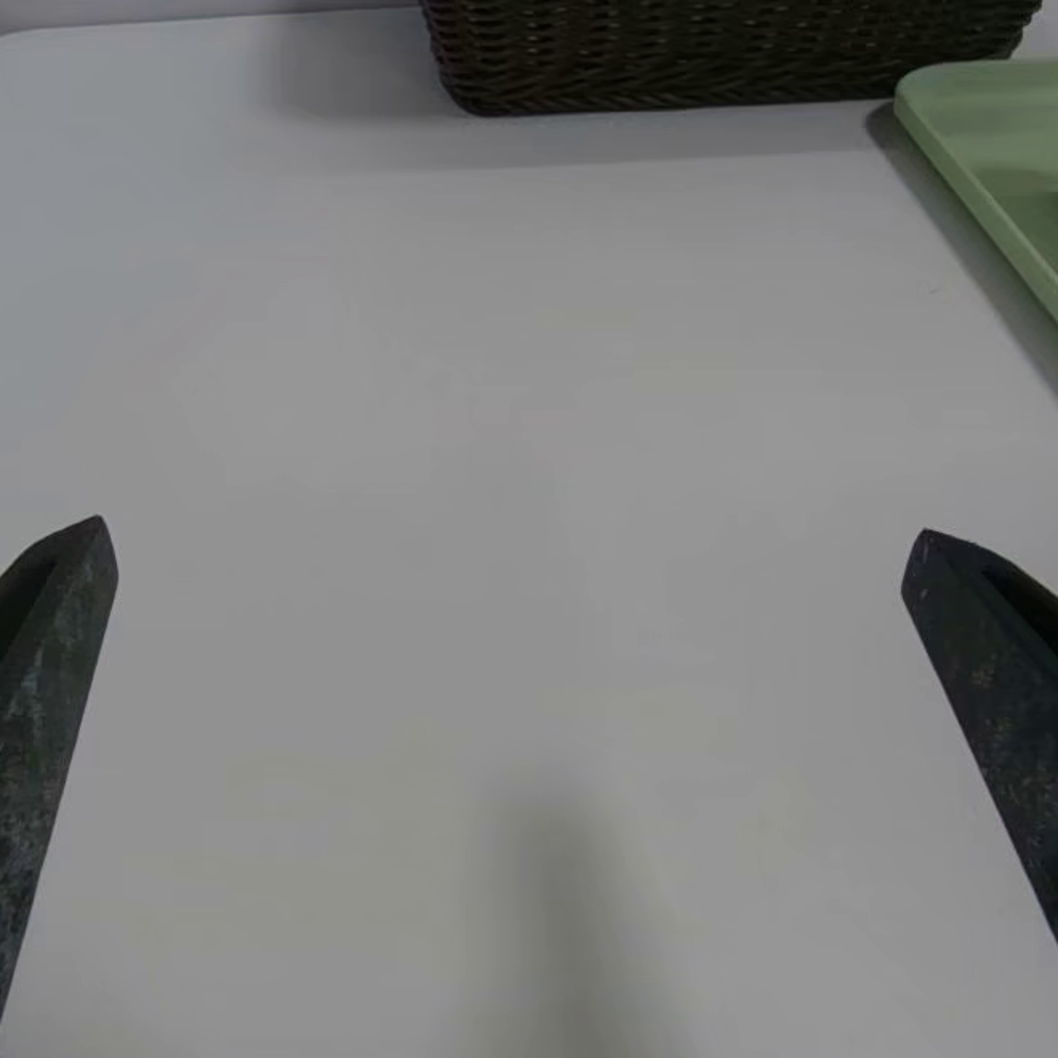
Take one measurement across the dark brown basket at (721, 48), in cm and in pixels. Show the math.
Actual span ~ 23.2 cm
Edge pixels: (434, 58), (1001, 58)
Apparent span = 1001 - 434 = 567 px
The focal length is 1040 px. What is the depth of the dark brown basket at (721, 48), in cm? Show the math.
Distance from the camera = focal length * actual span / apparent span = 1040 * 23.2 / 567 = 42.6 cm
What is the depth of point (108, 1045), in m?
0.168
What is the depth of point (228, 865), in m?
0.191
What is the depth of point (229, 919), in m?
0.183
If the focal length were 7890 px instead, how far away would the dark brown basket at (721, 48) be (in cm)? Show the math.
Distance from the camera = focal length * actual span / apparent span = 7890 * 23.2 / 567 = 322.8 cm
